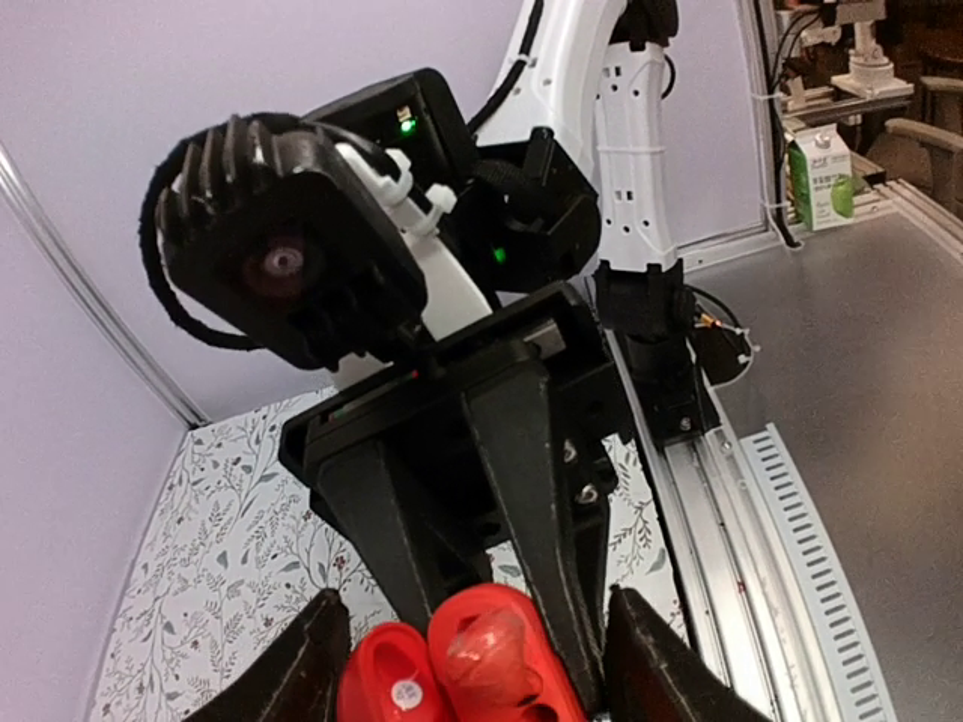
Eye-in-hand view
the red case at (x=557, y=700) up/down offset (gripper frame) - down: 2 mm
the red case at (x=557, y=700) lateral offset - right: 14 mm
